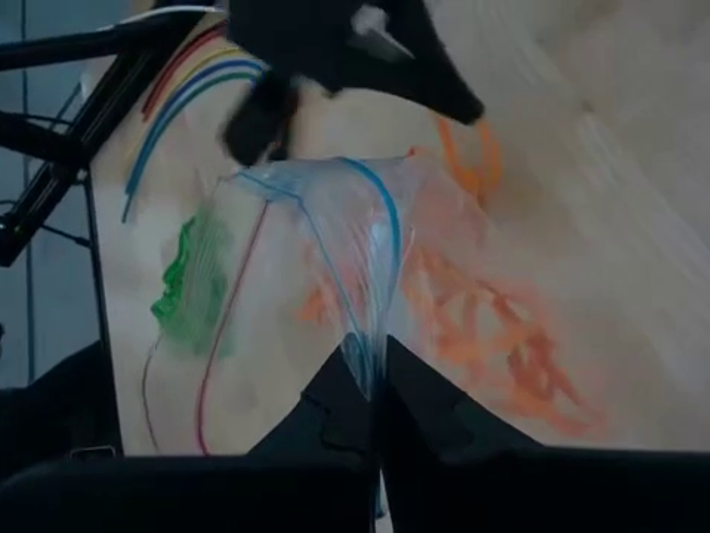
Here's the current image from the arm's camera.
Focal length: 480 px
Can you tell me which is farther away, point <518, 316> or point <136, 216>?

Farther: point <136, 216>

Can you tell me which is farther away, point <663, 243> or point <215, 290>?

Farther: point <215, 290>

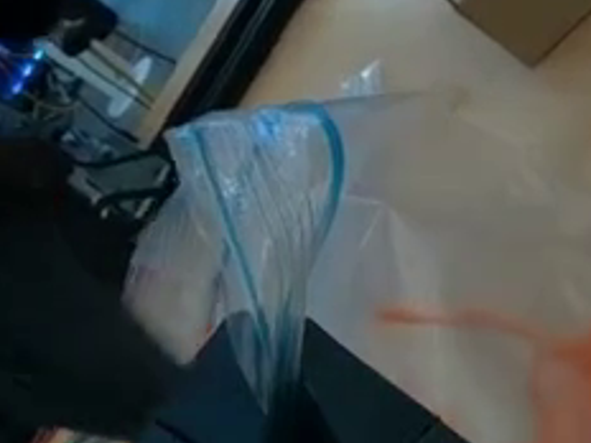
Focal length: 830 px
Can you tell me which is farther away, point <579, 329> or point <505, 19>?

Farther: point <505, 19>

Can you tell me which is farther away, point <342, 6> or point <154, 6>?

Farther: point <154, 6>

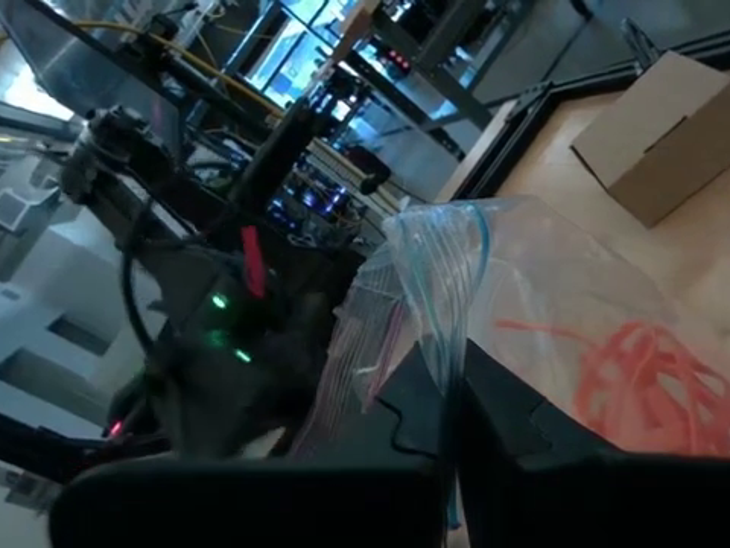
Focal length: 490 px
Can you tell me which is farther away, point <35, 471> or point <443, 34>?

Farther: point <443, 34>

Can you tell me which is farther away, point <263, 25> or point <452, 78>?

Farther: point <263, 25>

